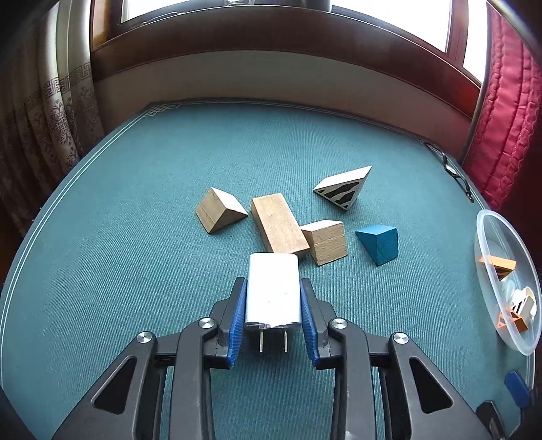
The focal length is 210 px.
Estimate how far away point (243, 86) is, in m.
0.378
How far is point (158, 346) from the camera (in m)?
0.065
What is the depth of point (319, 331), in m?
0.073
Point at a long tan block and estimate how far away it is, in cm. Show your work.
Pixel: (281, 234)
Edge pixels: (260, 235), (295, 219)
Apparent size = sqrt((295 - 260)**2 + (235 - 219)**2) = 38 px
Real size ~ 3.0 cm
Depth = focal length * real size / apparent size = 210 * 3.0 / 38 = 16.6 cm
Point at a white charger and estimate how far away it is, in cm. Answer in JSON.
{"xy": [273, 298], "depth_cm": 10.2}
